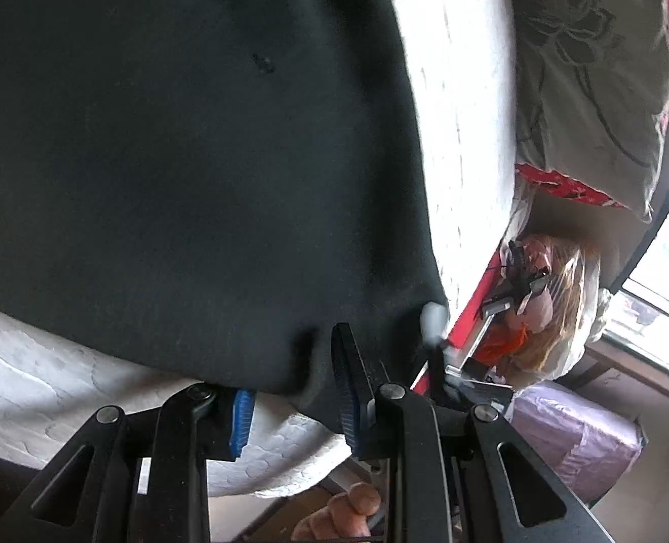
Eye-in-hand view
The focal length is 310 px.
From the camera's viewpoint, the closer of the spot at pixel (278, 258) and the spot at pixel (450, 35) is the spot at pixel (278, 258).
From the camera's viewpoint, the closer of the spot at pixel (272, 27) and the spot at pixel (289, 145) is the spot at pixel (272, 27).
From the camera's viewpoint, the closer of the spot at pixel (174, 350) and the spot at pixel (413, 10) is the spot at pixel (174, 350).
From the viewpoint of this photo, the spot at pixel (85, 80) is 3.7 centimetres away.
